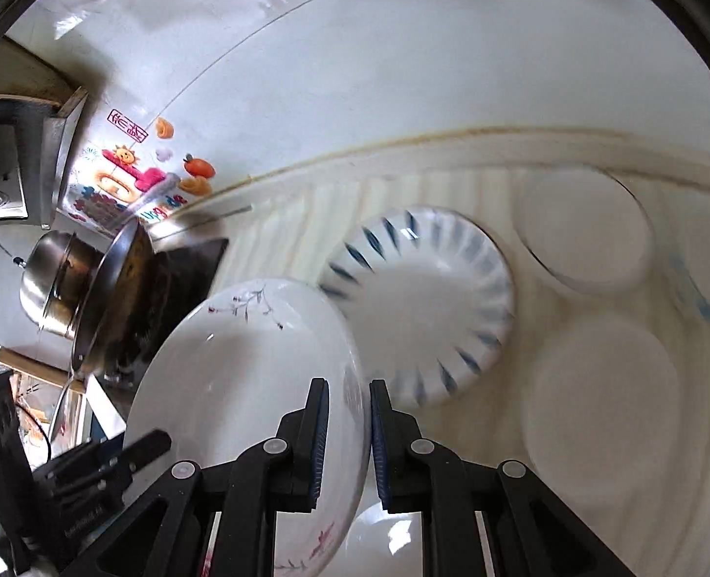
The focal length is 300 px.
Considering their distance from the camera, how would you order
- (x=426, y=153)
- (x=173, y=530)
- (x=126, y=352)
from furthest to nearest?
(x=126, y=352) > (x=426, y=153) > (x=173, y=530)

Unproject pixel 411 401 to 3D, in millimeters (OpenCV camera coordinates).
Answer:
(48, 94, 236)

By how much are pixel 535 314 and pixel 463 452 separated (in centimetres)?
12.4

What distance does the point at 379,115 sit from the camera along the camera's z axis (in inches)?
11.02

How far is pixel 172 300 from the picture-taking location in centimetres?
43.5

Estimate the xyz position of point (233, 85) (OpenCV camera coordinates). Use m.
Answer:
(-0.130, -0.227, 0.257)

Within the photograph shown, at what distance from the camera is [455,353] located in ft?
0.774

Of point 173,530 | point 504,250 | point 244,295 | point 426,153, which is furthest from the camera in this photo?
point 426,153

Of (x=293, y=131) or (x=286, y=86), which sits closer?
(x=286, y=86)

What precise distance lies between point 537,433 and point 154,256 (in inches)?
22.59

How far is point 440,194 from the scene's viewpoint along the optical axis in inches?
12.07

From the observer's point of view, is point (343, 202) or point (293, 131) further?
point (343, 202)

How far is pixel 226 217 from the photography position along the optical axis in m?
0.523

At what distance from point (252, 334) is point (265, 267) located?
8.91 inches

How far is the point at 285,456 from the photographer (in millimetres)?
70

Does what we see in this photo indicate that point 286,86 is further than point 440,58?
Yes

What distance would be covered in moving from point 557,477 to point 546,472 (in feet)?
0.035

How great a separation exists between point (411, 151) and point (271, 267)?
0.230 meters

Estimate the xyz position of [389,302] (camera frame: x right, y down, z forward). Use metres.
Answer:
(0.033, 0.013, 0.285)

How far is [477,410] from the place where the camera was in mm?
208

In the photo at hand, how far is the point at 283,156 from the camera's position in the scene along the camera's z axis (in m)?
0.374

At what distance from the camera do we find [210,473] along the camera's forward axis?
64mm

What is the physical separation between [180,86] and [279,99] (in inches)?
5.07
